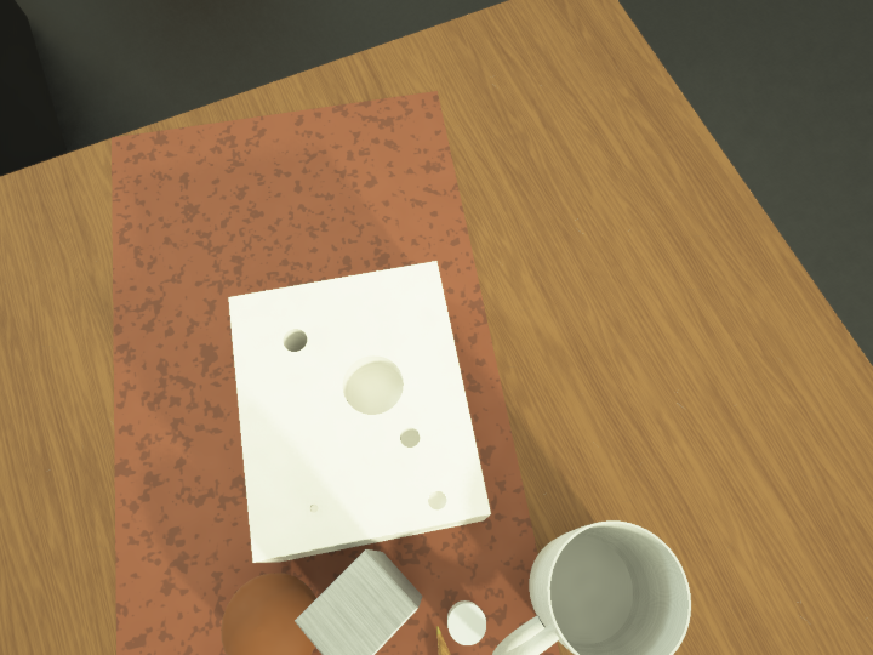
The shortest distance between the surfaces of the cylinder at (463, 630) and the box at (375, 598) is 22 mm.
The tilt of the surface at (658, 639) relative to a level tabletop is 89°.
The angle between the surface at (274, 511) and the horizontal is 0°.
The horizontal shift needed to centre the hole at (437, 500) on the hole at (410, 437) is 46 mm.
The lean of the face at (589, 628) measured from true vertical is 90°.
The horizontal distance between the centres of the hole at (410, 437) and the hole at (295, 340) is 110 mm.
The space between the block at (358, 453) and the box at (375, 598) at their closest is 8 mm.
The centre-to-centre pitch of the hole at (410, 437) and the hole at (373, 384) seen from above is 46 mm.
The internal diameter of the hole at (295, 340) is 18 mm.
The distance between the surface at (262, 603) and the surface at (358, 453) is 113 mm.
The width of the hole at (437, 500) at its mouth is 13 mm.
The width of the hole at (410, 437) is 14 mm.
